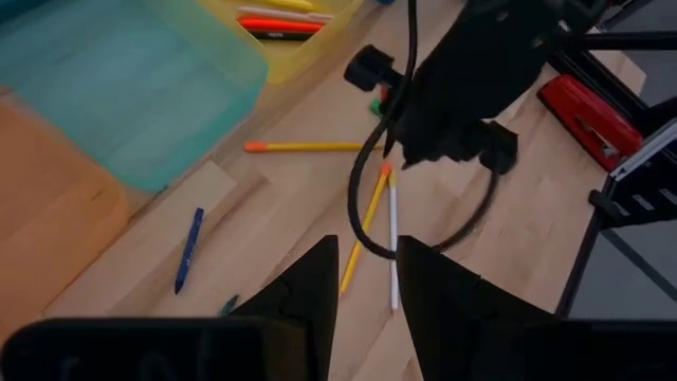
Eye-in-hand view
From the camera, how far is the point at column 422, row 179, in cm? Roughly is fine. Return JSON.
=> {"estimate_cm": 46}
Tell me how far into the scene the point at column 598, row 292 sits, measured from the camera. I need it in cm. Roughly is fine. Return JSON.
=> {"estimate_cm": 160}
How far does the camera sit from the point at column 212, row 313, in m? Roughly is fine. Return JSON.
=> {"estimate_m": 0.34}
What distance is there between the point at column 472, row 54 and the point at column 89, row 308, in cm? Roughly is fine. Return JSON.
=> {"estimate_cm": 38}
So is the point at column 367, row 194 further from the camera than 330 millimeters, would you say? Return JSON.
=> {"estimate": true}
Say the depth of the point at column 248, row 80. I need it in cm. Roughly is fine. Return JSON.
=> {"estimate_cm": 41}
